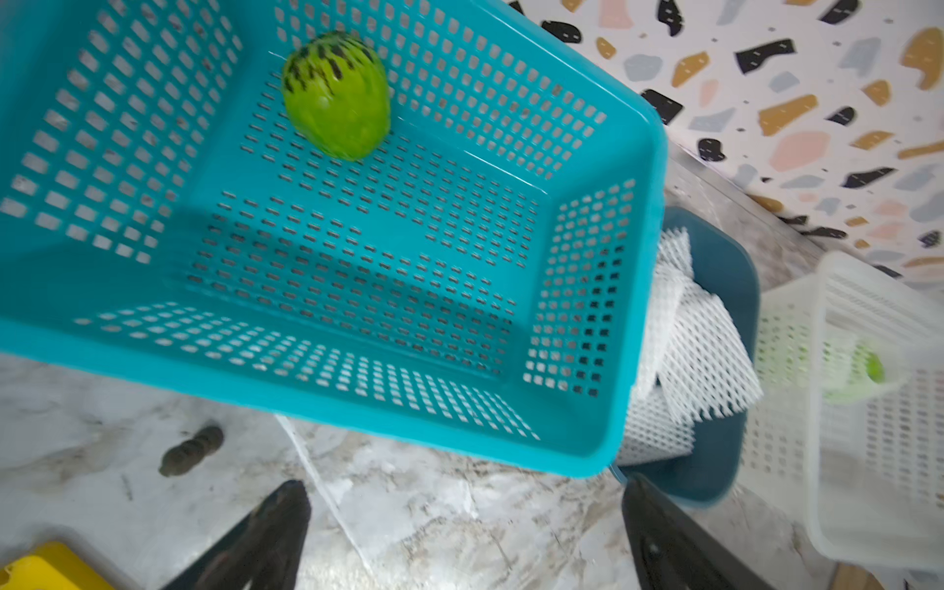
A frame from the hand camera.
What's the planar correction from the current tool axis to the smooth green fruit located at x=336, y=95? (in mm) left 83 mm, then up 106 mm
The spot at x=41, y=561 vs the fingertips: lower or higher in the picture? lower
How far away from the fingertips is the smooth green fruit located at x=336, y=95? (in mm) 228 mm
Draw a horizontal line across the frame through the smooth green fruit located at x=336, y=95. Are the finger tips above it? no
